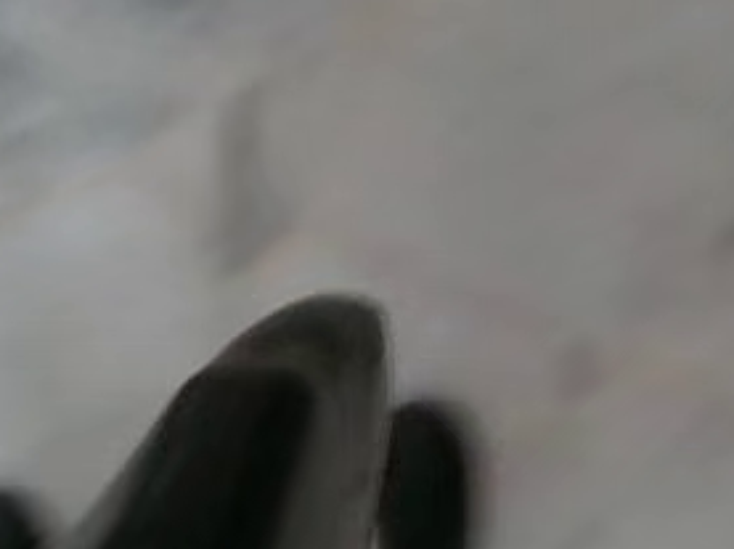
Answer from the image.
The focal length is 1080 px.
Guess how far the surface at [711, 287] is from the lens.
about 661 mm
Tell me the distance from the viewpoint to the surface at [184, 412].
about 75 mm
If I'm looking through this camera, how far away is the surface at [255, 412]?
about 70 mm
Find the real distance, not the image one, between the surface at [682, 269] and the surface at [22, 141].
about 426 mm
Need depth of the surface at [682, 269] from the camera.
about 663 mm
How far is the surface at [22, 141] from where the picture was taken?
about 712 mm
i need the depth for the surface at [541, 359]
about 672 mm
